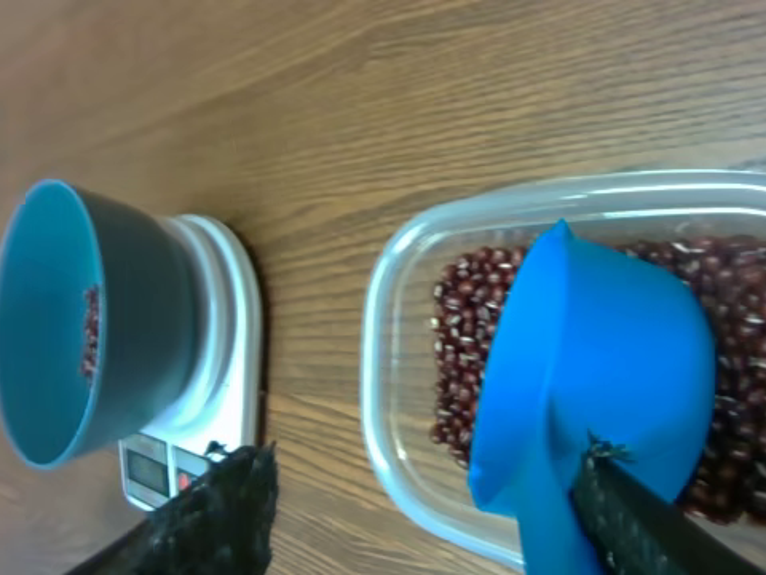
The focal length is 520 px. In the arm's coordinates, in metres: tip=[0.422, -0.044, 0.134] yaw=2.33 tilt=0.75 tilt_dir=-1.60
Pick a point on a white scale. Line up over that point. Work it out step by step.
White scale: at (213, 414)
Going straight down, the gripper lands at: (619, 392)
Error right in the image ≈ -0.247 m
Error up in the image ≈ -0.031 m
Image right, in the arm's axes = (cos(yaw), sin(yaw)) = (cos(2.33), sin(2.33)) = (-0.688, 0.725)
Image up, in the arm's axes = (-sin(yaw), cos(yaw)) = (-0.725, -0.688)
Move = error right × image right + error up × image up = -0.247 × (-0.688, 0.725) + (-0.031) × (-0.725, -0.688) = (0.192, -0.158) m
Target = tip + move = (0.422, -0.044) + (0.192, -0.158) = (0.614, -0.202) m
Distance to move = √(0.192² + (-0.158)²) = 0.249 m
Lined up to begin with (within 0.02 m)? 0.249 ≥ 0.02, so no
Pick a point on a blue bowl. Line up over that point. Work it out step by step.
Blue bowl: at (117, 249)
Going straight down, the gripper lands at: (619, 392)
Error right in the image ≈ -0.229 m
Error up in the image ≈ 0.065 m
Image right, in the arm's axes = (cos(yaw), sin(yaw)) = (cos(2.33), sin(2.33)) = (-0.688, 0.725)
Image up, in the arm's axes = (-sin(yaw), cos(yaw)) = (-0.725, -0.688)
Move = error right × image right + error up × image up = -0.229 × (-0.688, 0.725) + 0.065 × (-0.725, -0.688) = (0.110, -0.211) m
Target = tip + move = (0.422, -0.044) + (0.110, -0.211) = (0.532, -0.255) m
Distance to move = √(0.110² + (-0.211)²) = 0.238 m
Lined up to begin with (within 0.02 m)? 0.238 ≥ 0.02, so no
